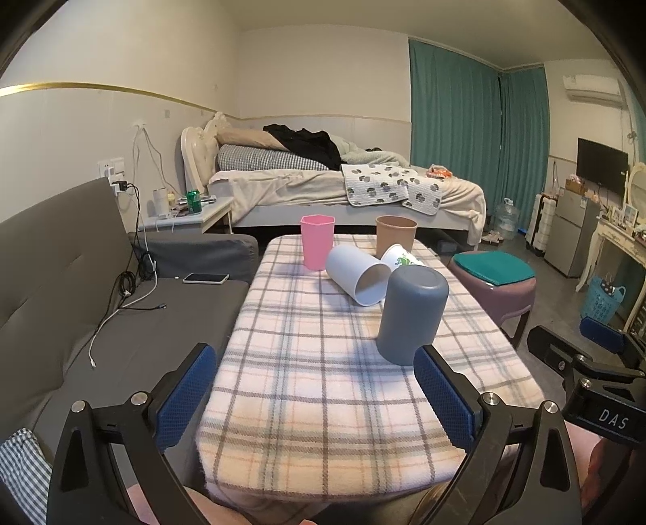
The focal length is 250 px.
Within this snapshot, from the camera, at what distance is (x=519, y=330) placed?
620mm

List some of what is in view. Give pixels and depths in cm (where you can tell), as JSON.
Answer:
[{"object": "pink cup", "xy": [317, 241], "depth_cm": 44.4}, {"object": "bed", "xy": [340, 188], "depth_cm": 146.8}, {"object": "brown cup", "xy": [395, 235], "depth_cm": 45.3}, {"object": "grey sofa", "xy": [81, 283]}, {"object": "white cup", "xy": [355, 277], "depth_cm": 34.1}, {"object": "plaid-covered table", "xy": [323, 384], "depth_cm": 24.4}]

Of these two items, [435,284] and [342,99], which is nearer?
[435,284]

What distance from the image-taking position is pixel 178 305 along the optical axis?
27.09 inches

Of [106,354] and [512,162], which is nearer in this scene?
[106,354]

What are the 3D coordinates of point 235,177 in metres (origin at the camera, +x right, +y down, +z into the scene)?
(-0.494, -0.628, 1.439)

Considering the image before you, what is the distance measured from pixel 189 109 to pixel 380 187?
1437 millimetres

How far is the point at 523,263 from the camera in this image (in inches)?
23.81

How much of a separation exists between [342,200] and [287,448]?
1.458 m

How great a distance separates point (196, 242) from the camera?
2.660 ft

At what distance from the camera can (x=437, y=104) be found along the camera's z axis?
2342mm

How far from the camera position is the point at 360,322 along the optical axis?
1.099 feet

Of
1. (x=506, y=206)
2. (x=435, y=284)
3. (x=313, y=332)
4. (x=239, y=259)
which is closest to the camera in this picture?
(x=435, y=284)

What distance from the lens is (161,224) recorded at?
0.977 meters

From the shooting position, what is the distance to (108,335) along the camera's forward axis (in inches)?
20.81

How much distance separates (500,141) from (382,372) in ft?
13.288

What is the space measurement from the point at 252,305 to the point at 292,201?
4.012 ft

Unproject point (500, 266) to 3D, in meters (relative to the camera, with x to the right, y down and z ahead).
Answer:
(0.558, -0.030, 0.589)
